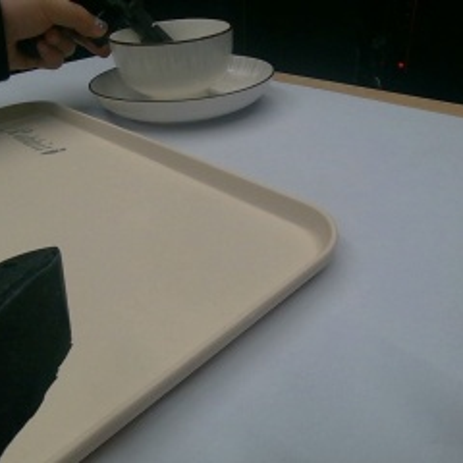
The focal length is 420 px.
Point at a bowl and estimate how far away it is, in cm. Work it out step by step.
Pixel: (170, 70)
Endpoints: (114, 58), (228, 58)
Apparent size = 228 − 114 = 114 px
Real size ≈ 10.4 cm
Distance from the camera = focal length × real size / apparent size = 420 × 10.4 / 114 = 38.3 cm
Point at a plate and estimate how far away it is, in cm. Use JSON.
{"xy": [255, 70], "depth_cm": 41.6}
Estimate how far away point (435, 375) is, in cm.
15.1
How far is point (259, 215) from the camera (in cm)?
24.0
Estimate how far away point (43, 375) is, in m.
0.08
